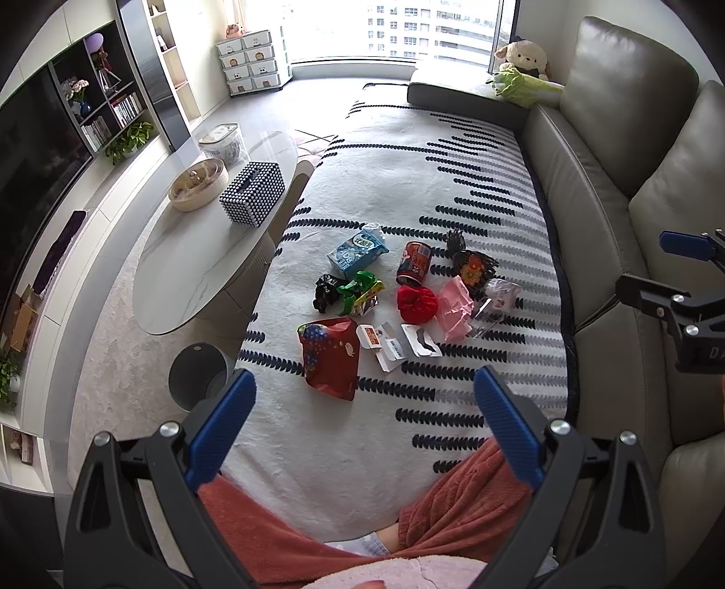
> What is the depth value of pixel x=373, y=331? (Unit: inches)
20.4 in
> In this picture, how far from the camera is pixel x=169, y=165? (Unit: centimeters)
179.0 cm
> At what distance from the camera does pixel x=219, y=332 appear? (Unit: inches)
38.2 in
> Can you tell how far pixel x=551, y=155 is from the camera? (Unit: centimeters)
69.8 cm
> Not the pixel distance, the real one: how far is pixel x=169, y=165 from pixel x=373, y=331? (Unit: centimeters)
245.1 cm
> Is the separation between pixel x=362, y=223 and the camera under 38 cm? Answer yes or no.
No
